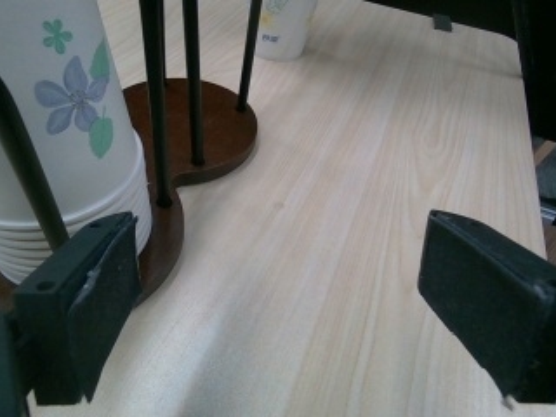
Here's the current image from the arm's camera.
**the depth at the spot at <231, 51>? (in centimetres)**
35.0

**Guess how far the stacked cups is from the lens. (in centimetres)**
10.1

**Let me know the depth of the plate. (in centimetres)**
Not in this picture.

**Which is the more distant of the spot at <230, 70> and the spot at <56, 244>?**
spot at <230, 70>

